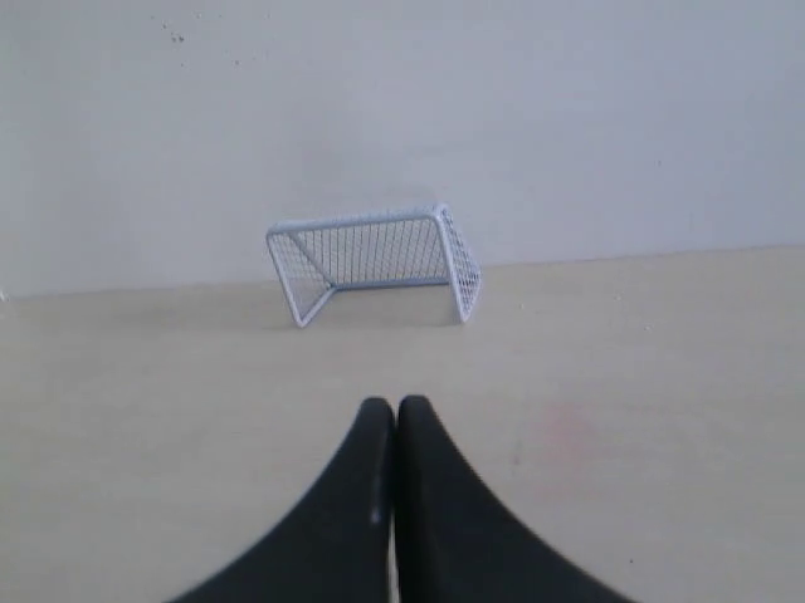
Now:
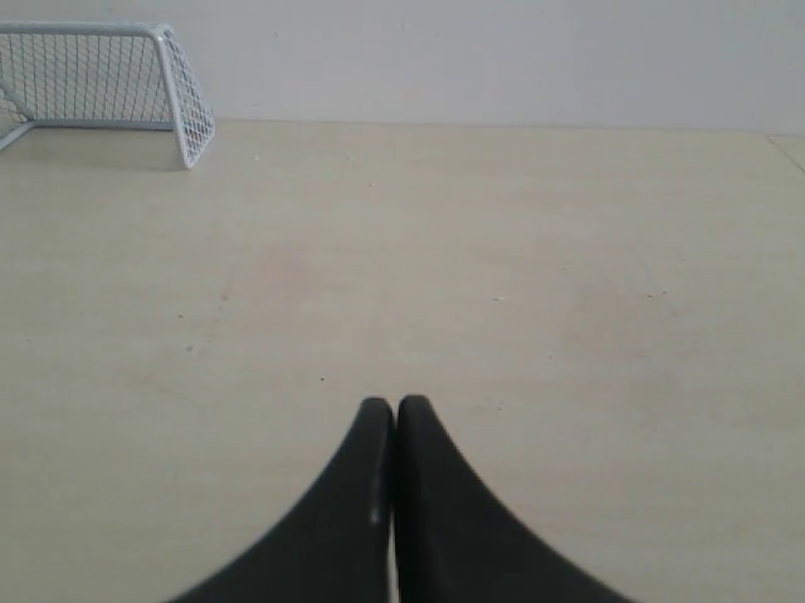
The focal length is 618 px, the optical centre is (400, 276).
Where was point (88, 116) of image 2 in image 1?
[377, 278]
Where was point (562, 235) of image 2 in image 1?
out of view
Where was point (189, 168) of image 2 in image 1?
[464, 322]
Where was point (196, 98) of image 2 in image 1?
[467, 259]
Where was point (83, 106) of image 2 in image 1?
[373, 270]
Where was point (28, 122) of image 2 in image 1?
[331, 287]
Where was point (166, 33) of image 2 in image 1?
[443, 211]
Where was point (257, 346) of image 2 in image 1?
[555, 517]
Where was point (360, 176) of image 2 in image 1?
[630, 319]
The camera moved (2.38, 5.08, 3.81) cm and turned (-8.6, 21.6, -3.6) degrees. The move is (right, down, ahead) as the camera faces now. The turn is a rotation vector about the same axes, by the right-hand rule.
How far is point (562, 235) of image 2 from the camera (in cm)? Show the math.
In image 1: out of view, so can't triangulate
Estimated depth ≈ 50.9 cm
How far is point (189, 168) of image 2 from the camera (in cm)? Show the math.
In image 1: (464, 322)
Lens distortion: small
Without the rotation = (464, 322) rotated by (8.6, -21.6, 3.6) degrees = (226, 224)
Shift in y = 224 - 168 = 56 px
Pixels from centre = 224 - 276 = -52 px
Depth = (focal length × move down - pixels from centre × move ahead) / shift = (618 × 5.08 - (-52) × 3.81) / 56 = (3139.44 - (-198.12)) / 56 = 3337.56 / 56 = 59.6 cm
